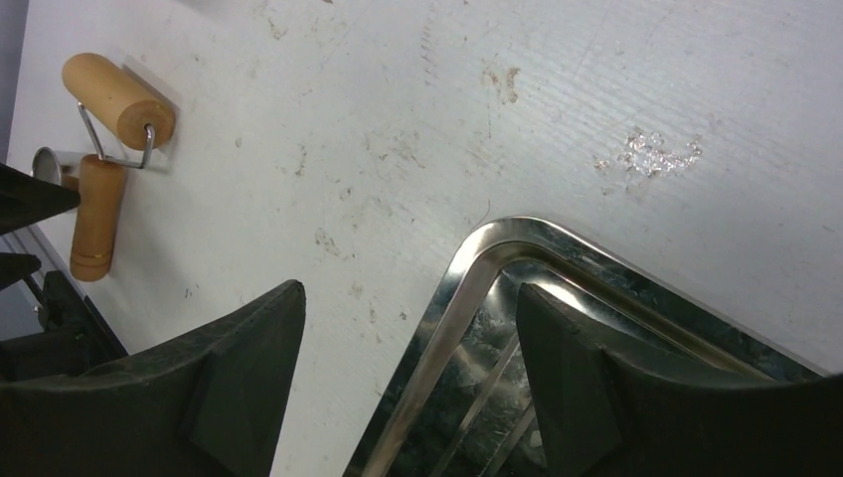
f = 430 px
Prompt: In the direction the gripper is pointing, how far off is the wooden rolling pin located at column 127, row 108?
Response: about 17.7cm

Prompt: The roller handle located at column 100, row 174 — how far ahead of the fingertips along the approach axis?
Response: about 17.7cm

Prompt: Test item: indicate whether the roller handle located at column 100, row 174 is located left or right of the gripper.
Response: left

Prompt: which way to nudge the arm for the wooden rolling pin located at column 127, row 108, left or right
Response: left

